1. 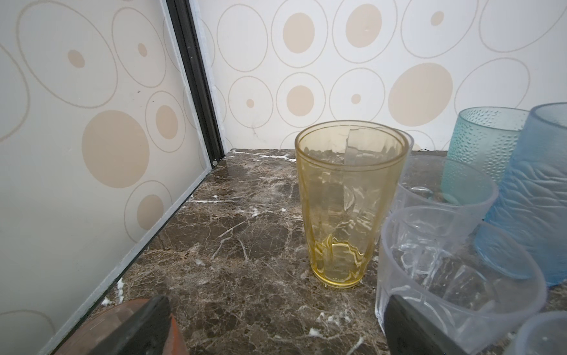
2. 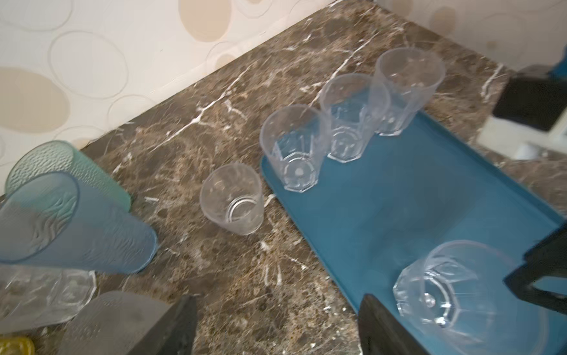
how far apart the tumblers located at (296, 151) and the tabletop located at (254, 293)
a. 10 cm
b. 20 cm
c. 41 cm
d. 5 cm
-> b
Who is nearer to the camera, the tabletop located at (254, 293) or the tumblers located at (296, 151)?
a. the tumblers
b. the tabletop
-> b
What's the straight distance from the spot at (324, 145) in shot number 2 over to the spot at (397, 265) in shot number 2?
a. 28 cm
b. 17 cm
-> b
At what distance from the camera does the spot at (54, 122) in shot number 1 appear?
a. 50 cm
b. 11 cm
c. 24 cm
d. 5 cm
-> c
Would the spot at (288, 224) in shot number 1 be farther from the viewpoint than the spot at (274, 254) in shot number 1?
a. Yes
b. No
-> a
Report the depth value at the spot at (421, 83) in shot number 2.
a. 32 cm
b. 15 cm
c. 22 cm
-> a
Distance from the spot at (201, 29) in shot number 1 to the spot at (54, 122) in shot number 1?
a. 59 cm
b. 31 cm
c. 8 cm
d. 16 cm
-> b
